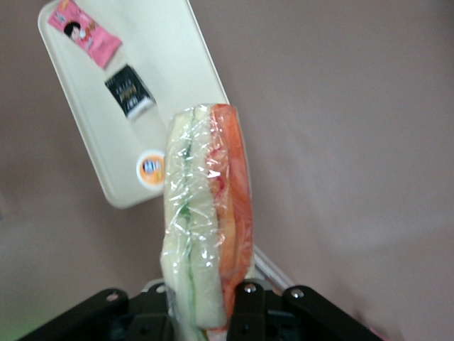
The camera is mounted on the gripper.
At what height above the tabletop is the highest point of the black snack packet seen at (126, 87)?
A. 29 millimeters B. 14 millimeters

A

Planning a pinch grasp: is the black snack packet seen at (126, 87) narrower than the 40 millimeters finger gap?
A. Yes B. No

B

